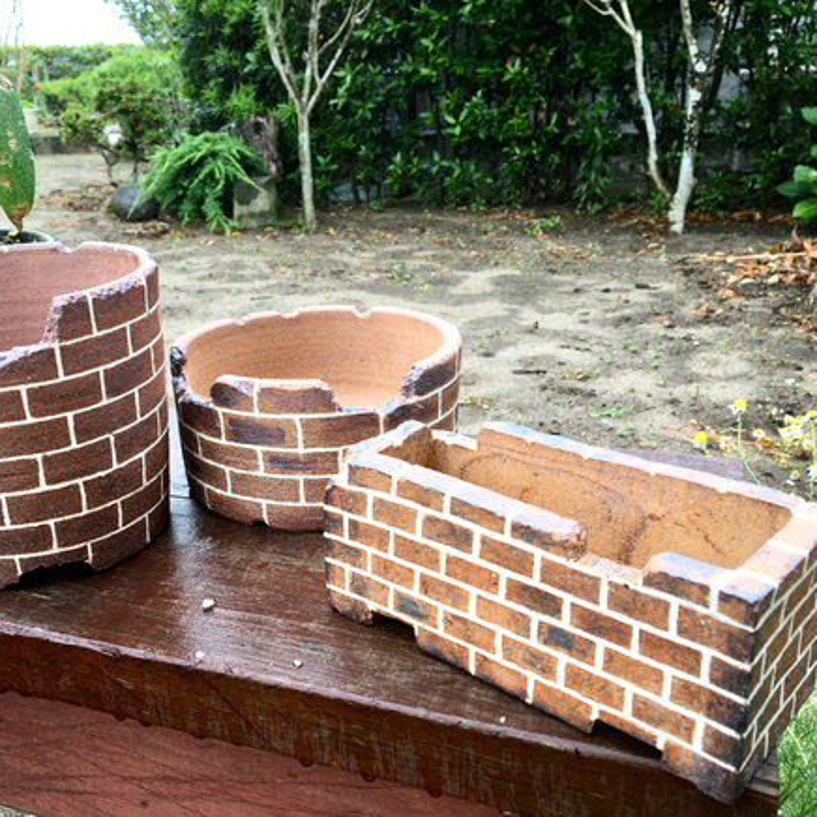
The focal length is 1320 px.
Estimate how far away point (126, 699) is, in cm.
119.7
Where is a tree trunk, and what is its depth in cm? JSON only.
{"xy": [647, 115], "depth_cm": 454.0}
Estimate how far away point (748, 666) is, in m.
0.936
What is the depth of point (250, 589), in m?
1.251
